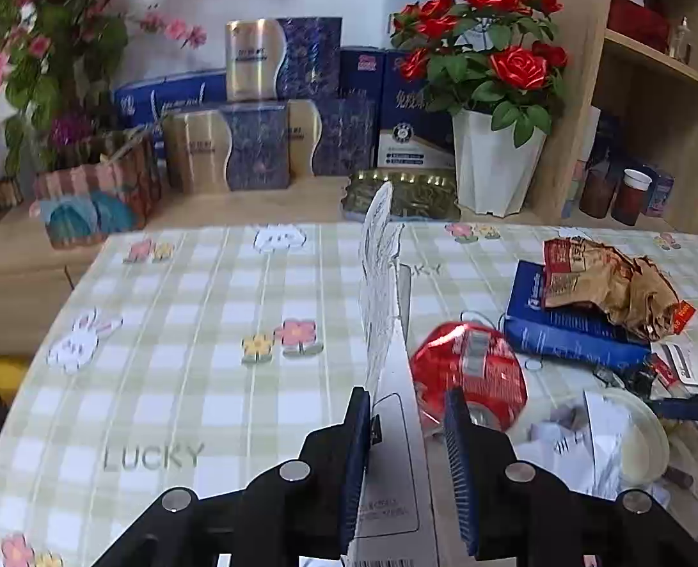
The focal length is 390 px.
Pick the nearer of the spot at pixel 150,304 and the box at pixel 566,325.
box at pixel 566,325
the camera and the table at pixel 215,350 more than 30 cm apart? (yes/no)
yes
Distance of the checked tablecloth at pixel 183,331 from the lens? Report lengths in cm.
38.0
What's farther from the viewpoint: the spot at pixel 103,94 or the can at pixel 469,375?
spot at pixel 103,94
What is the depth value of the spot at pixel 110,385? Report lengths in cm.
31.6
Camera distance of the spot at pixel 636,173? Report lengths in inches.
25.9
